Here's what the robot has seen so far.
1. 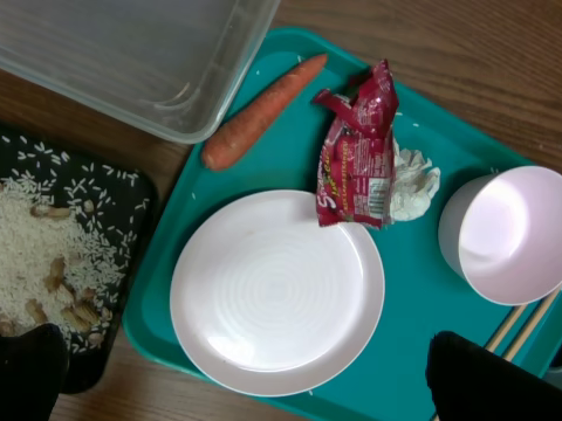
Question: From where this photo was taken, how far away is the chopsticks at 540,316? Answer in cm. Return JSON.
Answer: {"answer_cm": 40.8}

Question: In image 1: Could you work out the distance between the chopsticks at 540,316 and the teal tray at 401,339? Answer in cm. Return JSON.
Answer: {"answer_cm": 14.9}

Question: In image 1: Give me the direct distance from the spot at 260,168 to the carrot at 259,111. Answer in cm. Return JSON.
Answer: {"answer_cm": 5.3}

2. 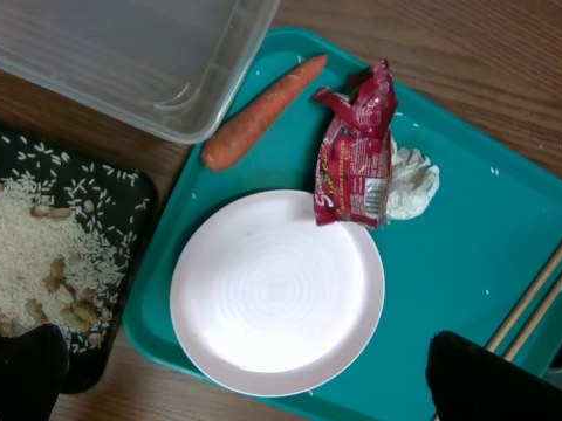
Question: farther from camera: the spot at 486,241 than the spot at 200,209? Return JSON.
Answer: {"answer": true}

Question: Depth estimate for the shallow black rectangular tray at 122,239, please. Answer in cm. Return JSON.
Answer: {"answer_cm": 30.9}

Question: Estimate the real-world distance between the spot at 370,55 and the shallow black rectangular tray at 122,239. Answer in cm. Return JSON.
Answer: {"answer_cm": 26.5}

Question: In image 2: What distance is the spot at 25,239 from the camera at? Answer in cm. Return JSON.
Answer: {"answer_cm": 28.7}

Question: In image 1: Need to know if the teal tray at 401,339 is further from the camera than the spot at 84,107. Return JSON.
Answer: {"answer": true}

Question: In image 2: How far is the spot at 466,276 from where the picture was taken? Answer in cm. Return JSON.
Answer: {"answer_cm": 39.1}

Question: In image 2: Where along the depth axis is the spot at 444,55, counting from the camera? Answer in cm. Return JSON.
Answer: {"answer_cm": 35.2}

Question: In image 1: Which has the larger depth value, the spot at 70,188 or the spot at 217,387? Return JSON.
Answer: {"answer": "spot at 217,387"}

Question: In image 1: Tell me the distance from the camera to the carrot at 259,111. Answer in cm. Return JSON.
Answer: {"answer_cm": 29.4}

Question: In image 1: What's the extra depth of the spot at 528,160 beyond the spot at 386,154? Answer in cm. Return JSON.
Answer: {"answer_cm": 5.7}

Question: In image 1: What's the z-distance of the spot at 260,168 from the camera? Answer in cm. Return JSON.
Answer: {"answer_cm": 32.7}

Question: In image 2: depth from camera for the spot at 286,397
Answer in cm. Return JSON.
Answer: {"answer_cm": 35.7}

